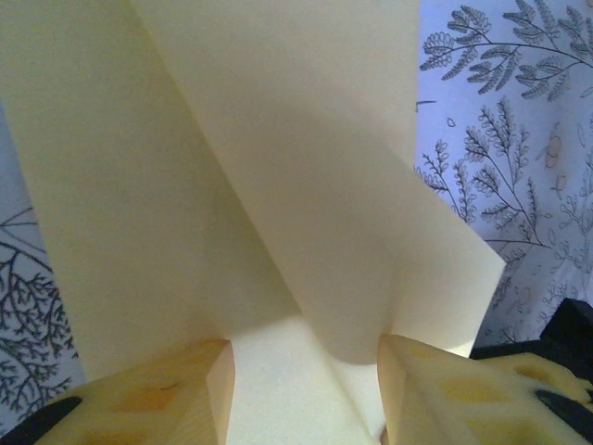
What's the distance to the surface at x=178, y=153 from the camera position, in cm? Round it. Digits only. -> 8
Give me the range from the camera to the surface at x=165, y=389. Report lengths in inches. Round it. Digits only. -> 3
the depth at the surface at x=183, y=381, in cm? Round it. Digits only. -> 7
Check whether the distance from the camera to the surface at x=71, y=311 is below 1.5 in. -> nope
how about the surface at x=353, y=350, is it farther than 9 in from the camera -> nope
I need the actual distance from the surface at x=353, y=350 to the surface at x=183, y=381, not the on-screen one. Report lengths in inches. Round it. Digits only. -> 2
